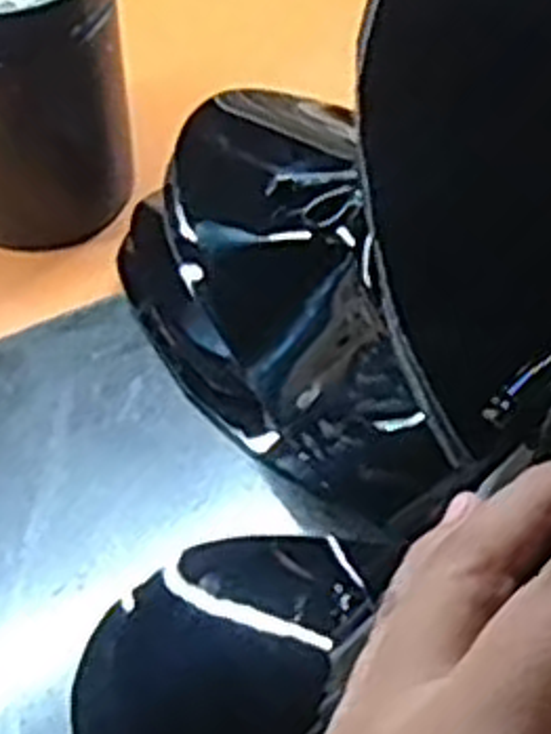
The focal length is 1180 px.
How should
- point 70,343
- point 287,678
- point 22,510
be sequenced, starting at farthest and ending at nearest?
point 70,343 → point 22,510 → point 287,678

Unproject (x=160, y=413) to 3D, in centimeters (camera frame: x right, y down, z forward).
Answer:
(-4.8, 1.9, 49.1)

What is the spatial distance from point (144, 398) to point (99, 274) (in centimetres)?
9.2

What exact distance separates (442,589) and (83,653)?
0.227 metres

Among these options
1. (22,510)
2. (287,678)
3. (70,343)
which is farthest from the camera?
(70,343)

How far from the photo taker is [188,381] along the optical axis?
1.633 feet

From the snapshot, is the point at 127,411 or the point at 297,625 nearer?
the point at 297,625

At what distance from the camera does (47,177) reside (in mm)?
549

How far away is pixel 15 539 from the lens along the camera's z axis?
0.456m

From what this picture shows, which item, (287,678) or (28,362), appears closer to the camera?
(287,678)

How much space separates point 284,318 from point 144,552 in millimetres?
108

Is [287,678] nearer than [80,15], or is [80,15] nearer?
[287,678]

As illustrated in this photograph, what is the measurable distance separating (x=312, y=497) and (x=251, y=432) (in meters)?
0.036

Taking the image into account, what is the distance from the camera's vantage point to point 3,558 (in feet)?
1.476

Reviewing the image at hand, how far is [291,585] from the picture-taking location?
40.9 centimetres

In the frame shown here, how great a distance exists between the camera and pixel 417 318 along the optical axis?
12.52 inches

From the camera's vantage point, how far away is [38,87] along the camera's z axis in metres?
0.502

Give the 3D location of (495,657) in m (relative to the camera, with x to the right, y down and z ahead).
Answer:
(0.038, 0.050, 0.211)

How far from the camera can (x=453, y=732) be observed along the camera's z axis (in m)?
0.202

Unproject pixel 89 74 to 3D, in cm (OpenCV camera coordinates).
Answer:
(-8.2, -12.9, 51.0)

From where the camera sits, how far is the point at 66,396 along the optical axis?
0.496 metres

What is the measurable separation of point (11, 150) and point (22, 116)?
0.80 inches

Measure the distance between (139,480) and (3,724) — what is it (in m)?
0.105
